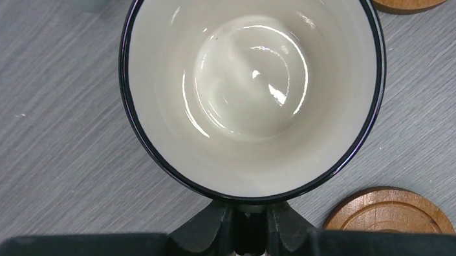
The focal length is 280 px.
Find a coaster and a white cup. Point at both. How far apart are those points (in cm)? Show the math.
Coaster: at (382, 209), depth ≈ 22.4 cm
White cup: at (253, 75), depth ≈ 10.6 cm
Offset in the image plane ≈ 12.7 cm
Depth offset = 22.4 - 10.6 = 11.8 cm
Straight-line distance = sqrt(offset in the image plane^2 + depth offset^2) = sqrt(12.7^2 + 11.8^2) = 17.3 cm
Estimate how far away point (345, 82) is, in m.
0.10
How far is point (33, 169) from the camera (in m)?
0.26
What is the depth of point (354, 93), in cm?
9.4
